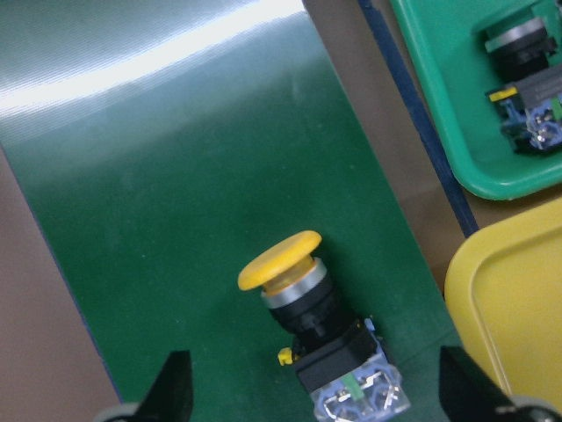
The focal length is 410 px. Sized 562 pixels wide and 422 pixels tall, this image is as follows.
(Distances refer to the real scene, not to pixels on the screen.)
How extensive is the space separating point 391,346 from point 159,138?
0.139 m

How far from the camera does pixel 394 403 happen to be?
0.160 meters

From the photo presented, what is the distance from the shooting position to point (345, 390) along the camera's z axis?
157 mm

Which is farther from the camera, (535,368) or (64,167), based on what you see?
(535,368)

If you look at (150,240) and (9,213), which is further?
(9,213)

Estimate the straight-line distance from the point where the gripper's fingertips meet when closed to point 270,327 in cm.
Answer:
2.9

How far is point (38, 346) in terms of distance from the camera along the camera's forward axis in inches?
10.15

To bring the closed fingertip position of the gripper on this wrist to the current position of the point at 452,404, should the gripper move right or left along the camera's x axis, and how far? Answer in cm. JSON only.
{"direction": "right", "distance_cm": 4.5}

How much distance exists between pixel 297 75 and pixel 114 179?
0.308 feet

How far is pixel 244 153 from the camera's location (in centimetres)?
18.1

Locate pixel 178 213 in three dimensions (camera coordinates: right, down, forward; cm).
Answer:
(-4.8, 0.2, 18.2)

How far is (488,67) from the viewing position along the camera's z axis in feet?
0.795

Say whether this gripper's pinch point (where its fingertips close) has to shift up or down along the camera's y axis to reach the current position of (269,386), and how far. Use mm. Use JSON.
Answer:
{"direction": "down", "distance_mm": 20}

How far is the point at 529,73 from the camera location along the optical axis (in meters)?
0.219

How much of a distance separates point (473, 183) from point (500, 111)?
0.054 meters

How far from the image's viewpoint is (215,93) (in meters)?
0.180

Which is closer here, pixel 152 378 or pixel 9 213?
pixel 152 378

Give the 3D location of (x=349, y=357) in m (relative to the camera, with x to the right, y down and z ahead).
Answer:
(0.024, 0.056, 0.152)

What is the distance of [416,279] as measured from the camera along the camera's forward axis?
179 millimetres

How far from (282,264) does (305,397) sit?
0.233 ft

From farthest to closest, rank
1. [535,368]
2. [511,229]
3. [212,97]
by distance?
[535,368] > [511,229] > [212,97]

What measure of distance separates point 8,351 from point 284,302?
21.3 cm

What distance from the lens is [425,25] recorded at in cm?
24.2

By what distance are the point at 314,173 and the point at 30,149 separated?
12.9cm

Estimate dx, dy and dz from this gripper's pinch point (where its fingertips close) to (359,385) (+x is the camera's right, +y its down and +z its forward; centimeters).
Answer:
(1.8, 0.9, -0.2)

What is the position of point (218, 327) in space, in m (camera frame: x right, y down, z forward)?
(-0.031, 0.053, 0.182)

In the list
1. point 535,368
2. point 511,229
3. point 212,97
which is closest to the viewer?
point 212,97
